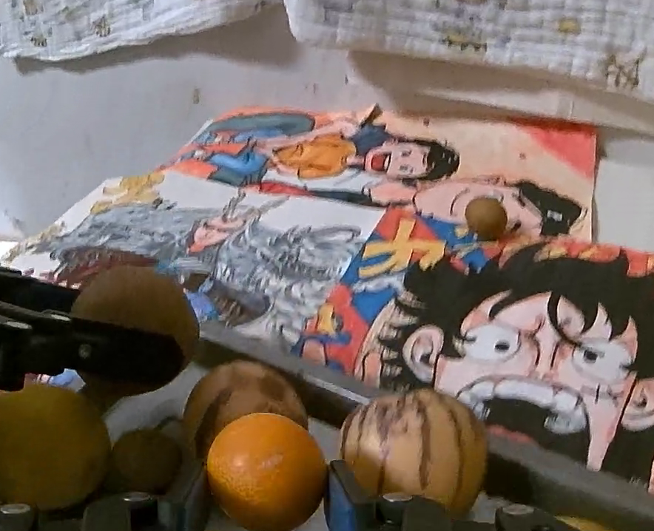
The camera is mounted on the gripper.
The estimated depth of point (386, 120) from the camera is 515 millimetres.
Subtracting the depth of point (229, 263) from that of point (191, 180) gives 100 millimetres.
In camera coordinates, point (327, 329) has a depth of 295 millimetres.
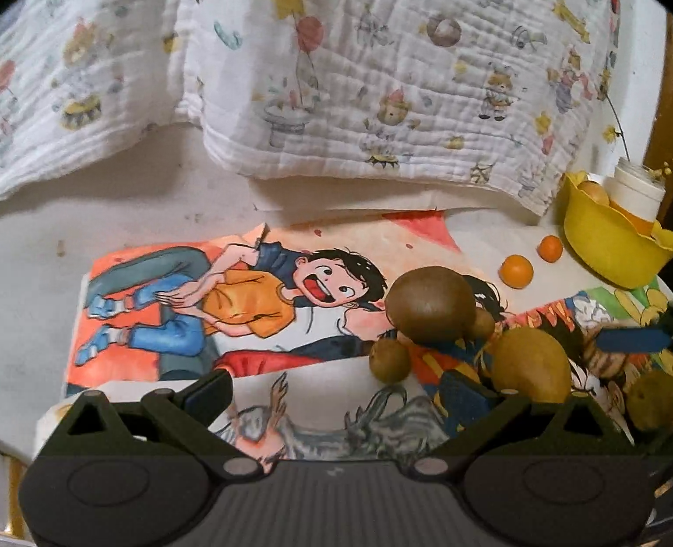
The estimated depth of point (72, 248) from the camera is 243 millimetres.
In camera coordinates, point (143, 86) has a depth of 175 millimetres.
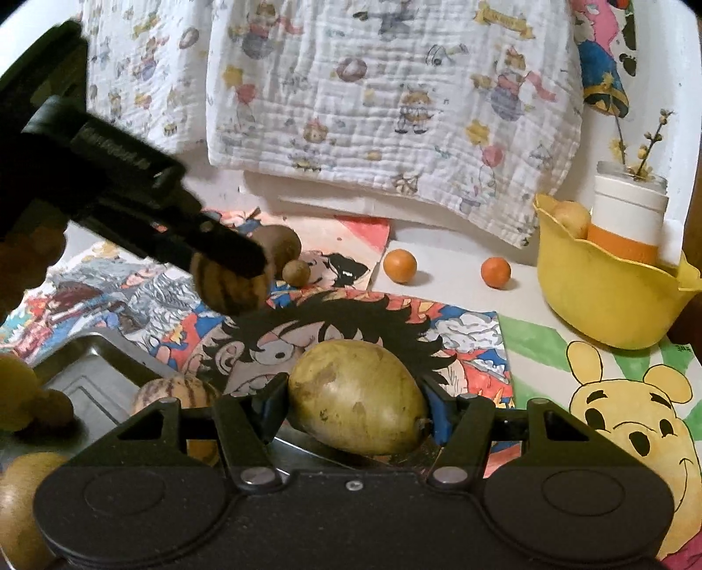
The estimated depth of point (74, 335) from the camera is 208 millimetres.
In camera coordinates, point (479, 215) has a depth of 366 millimetres.
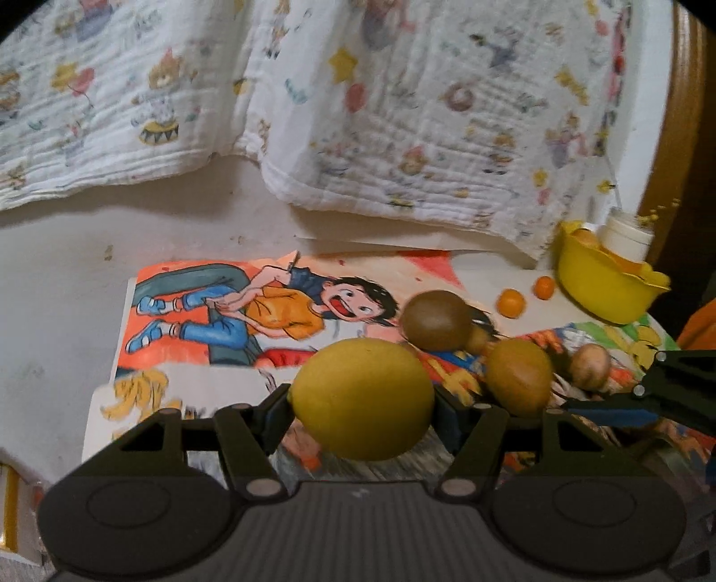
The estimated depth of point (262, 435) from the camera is 103 millimetres.
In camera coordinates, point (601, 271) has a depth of 378 millimetres.
